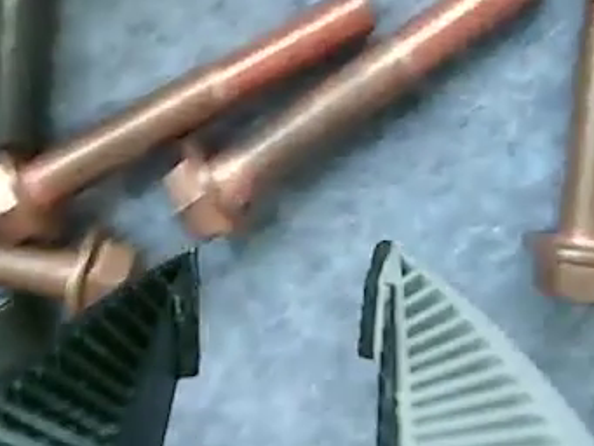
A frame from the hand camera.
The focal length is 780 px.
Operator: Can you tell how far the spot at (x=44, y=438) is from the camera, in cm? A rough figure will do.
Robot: 9 cm
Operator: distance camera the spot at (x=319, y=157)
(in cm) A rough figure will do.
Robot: 15 cm
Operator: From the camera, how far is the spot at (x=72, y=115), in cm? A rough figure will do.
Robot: 15 cm
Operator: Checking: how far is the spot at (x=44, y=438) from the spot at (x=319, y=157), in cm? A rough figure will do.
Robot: 8 cm
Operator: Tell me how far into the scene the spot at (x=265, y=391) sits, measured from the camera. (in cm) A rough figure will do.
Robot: 17 cm
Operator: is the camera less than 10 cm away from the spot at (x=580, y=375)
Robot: no
